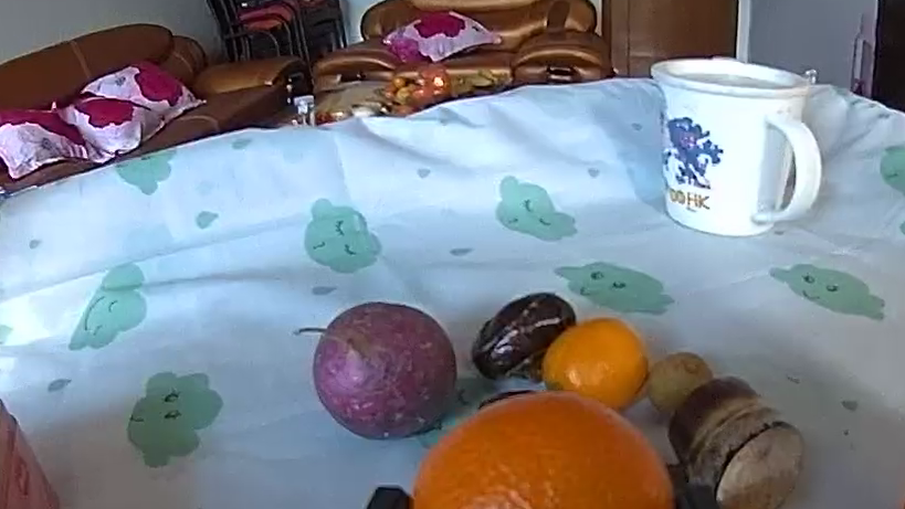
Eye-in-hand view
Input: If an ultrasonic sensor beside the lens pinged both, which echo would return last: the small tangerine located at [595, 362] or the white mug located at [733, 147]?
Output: the white mug
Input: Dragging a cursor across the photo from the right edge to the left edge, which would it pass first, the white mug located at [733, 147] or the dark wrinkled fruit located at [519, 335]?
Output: the white mug
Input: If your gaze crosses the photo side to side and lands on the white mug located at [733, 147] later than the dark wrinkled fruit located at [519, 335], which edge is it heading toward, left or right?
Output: right
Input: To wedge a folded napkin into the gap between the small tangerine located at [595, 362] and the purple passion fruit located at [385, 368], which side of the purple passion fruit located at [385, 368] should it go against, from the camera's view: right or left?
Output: right
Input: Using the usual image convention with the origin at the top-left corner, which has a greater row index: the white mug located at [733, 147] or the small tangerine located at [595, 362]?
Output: the small tangerine
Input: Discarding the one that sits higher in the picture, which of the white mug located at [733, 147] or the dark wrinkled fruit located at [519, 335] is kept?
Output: the dark wrinkled fruit
